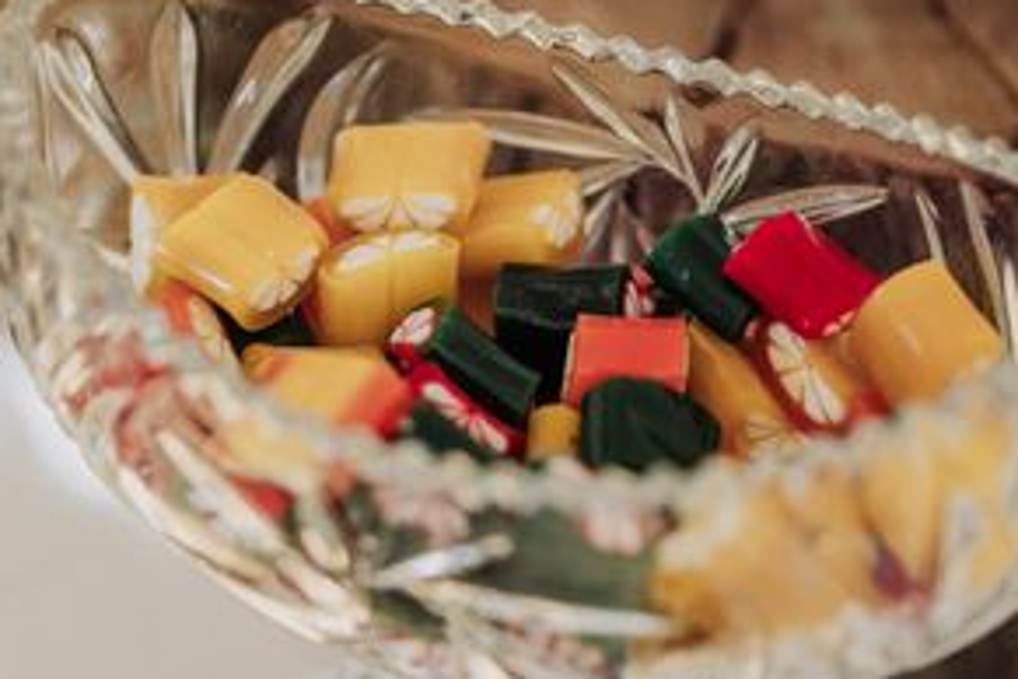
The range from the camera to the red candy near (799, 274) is 18 inches.
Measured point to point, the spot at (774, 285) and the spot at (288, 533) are 3 inches apart.
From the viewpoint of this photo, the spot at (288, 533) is 16 inches away.
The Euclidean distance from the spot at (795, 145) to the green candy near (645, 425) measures 2 inches.
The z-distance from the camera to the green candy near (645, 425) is 17 inches.
